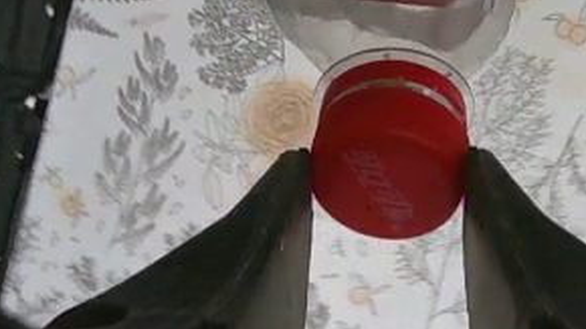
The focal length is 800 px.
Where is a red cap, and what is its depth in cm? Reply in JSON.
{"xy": [388, 148], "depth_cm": 13.4}
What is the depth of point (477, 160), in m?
0.136
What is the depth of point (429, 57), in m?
0.155
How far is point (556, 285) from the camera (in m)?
0.084
